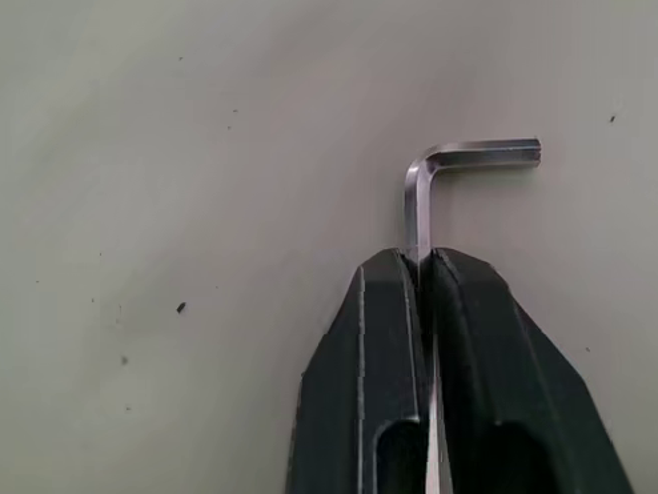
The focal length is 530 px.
What's the camera depth reading for the loose hex key located at (x=424, y=171)? (in centimeters) Just the number.

10.3

Q: distance between the spot at pixel (x=498, y=223) and the loose hex key located at (x=424, y=171)? (in centimeters) Just the number.

1.8

Distance between the spot at pixel (x=552, y=143) and the spot at pixel (x=617, y=175) please
(in centimeters) Just the number.

1.4

Guess how far the spot at pixel (x=498, y=223) is from the lens. (in centimeters) Just the number.

10.2

Please compute the straight-line distance between the spot at pixel (x=264, y=148) and the spot at pixel (x=163, y=111). (in centimeters) Just the number.

2.4

Need depth of the spot at pixel (x=617, y=175) from the camera. (in centimeters) Just the number.

10.2

Tell me if the spot at pixel (x=264, y=148) is nearer to the camera than 20 cm. Return a boolean.

true

